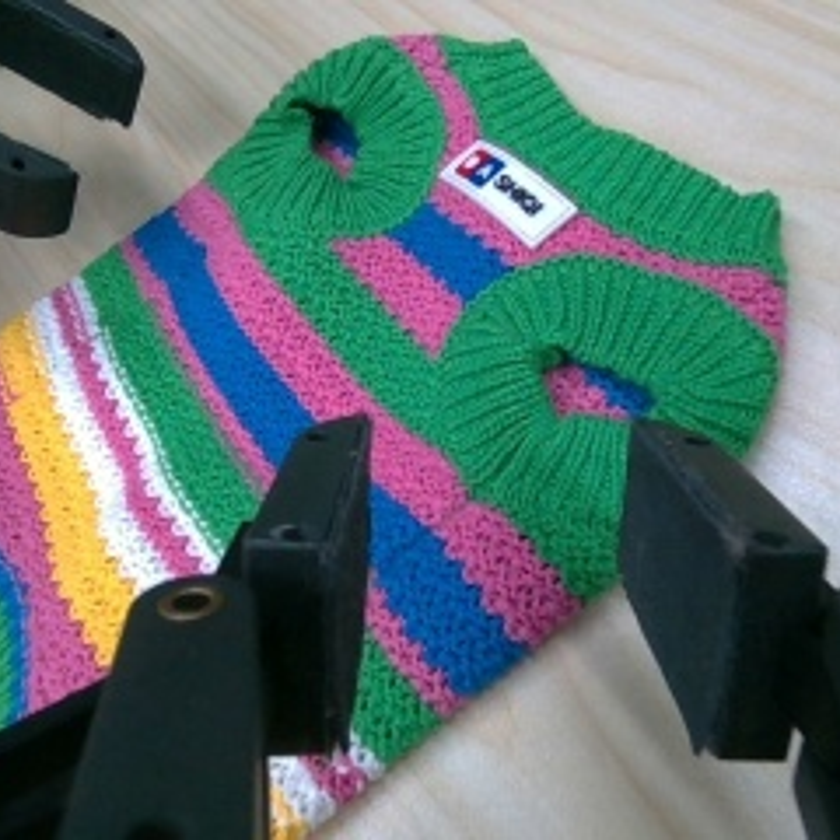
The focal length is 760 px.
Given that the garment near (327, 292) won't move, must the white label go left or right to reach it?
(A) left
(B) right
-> (A) left
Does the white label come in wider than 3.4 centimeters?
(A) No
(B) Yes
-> (A) No
